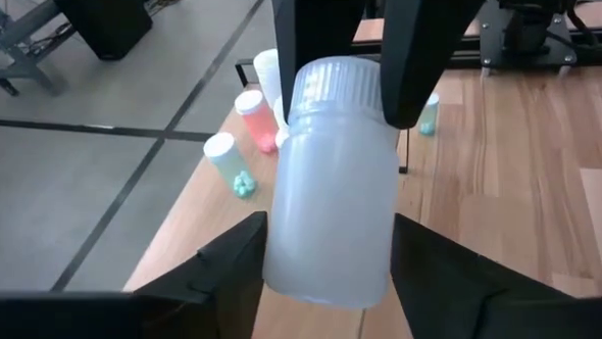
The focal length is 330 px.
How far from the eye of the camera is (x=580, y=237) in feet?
1.150

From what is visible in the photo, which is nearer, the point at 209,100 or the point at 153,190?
the point at 153,190

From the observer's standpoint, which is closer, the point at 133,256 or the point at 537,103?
the point at 537,103

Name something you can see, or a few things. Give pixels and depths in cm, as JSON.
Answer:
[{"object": "white medicine bottle", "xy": [330, 189], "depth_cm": 8.8}]

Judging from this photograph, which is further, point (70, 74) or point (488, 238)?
point (70, 74)

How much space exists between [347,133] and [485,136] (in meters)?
0.448

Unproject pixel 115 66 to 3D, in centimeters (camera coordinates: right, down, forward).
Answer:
(-158.6, -87.8, 281.8)

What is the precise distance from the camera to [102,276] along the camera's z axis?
1486 mm

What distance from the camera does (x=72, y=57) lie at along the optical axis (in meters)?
3.151

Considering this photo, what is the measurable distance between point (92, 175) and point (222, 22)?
168.2 cm

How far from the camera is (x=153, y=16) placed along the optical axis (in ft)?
10.999

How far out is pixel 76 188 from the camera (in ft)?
6.326

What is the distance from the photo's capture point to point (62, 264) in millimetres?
1588

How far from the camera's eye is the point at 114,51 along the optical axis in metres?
2.883

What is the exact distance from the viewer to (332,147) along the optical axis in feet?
0.293

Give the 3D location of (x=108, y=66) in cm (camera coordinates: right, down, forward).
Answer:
(-166.7, -88.8, 285.0)

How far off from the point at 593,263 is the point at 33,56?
3.666 meters

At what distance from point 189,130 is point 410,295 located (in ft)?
6.797
